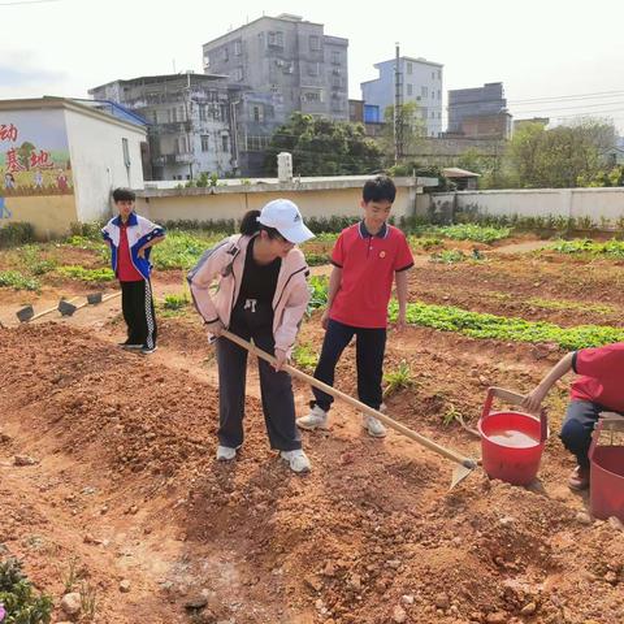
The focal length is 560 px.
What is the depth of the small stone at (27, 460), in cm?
390.4
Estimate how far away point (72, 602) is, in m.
2.219
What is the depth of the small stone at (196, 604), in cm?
252.4
